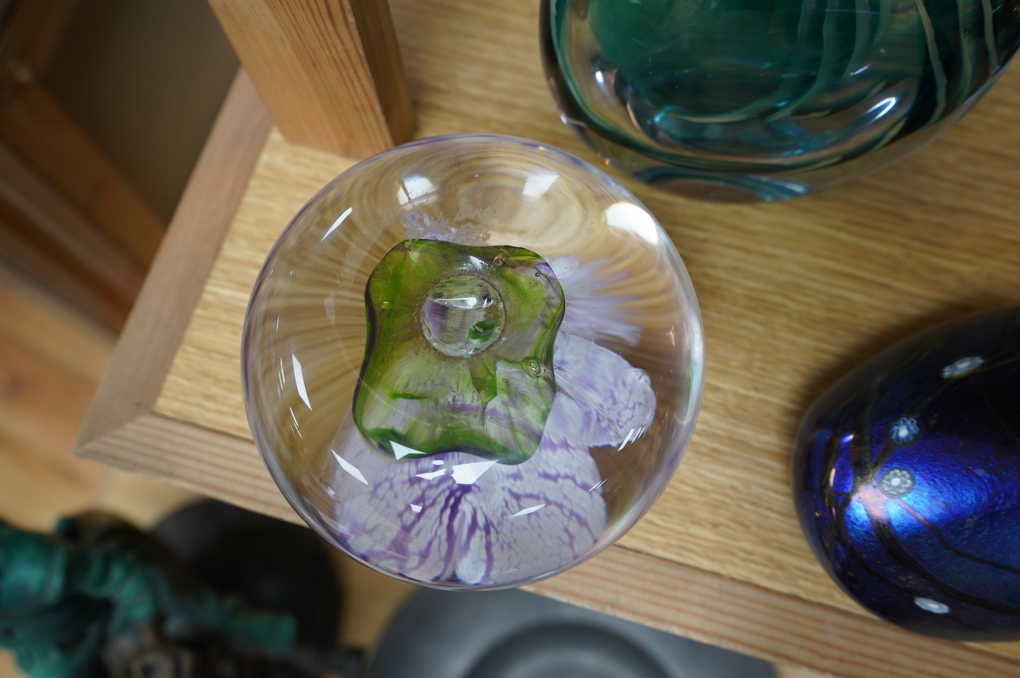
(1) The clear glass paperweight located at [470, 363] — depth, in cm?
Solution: 16.3 cm
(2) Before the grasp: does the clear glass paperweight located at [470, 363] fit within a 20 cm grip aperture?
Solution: Yes
